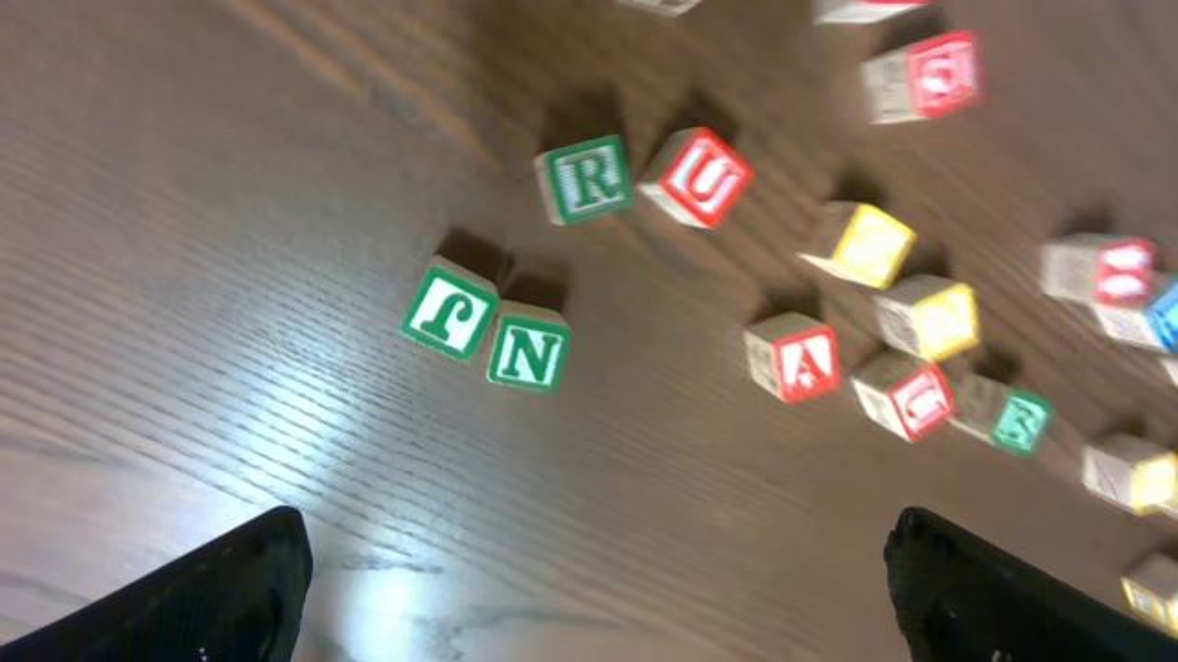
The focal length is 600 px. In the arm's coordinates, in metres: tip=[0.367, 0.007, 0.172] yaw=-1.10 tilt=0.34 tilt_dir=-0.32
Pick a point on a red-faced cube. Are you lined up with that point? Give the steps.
Red-faced cube: at (792, 342)
Where the gripper would land: (498, 334)
Gap right in the image ~ 0.131 m
Gap up in the image ~ -0.008 m
Image right, in the arm's axes = (cos(yaw), sin(yaw)) = (cos(-1.10), sin(-1.10)) = (0.454, -0.891)
Image up, in the arm's axes = (-sin(yaw), cos(yaw)) = (0.891, 0.454)
Move = gap right * image right + gap up * image up = 0.131 * (0.454, -0.891) + (-0.008) * (0.891, 0.454) = (0.052, -0.120) m
Target = tip + move = (0.367, 0.007) + (0.052, -0.120) = (0.419, -0.113) m
Length of the move = sqrt(0.052**2 + (-0.120)**2) = 0.131 m
Lined up (within 0.02 m)? 0.131 >= 0.02, so no
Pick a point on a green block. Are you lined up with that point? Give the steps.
Green block: at (455, 304)
Where the gripper would land: (498, 334)
Gap right in the image ~ -0.016 m
Gap up in the image ~ 0.013 m
Image right, in the arm's axes = (cos(yaw), sin(yaw)) = (cos(-1.10), sin(-1.10)) = (0.454, -0.891)
Image up, in the arm's axes = (-sin(yaw), cos(yaw)) = (0.891, 0.454)
Move = gap right * image right + gap up * image up = -0.016 * (0.454, -0.891) + 0.013 * (0.891, 0.454) = (0.004, 0.020) m
Target = tip + move = (0.367, 0.007) + (0.004, 0.020) = (0.371, 0.027) m
Length of the move = sqrt(0.004**2 + 0.020**2) = 0.02040 m
Lined up (within 0.02 m)? 0.02040 >= 0.02, so no
